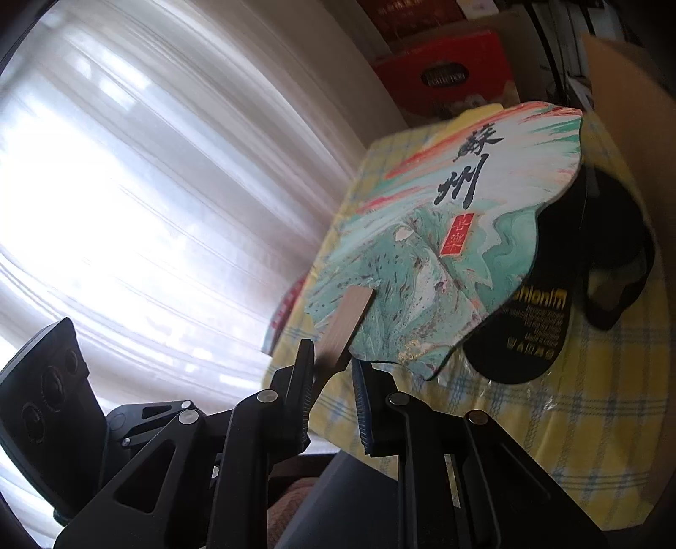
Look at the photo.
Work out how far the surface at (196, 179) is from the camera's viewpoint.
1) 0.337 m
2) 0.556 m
1)

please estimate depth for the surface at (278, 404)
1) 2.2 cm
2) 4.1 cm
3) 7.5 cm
3)

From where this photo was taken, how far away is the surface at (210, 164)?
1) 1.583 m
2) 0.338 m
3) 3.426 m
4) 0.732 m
2)

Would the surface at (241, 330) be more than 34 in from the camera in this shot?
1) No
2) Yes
1)

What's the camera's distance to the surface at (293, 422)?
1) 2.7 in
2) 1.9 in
1)

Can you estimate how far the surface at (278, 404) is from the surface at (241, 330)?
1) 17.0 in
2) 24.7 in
1)

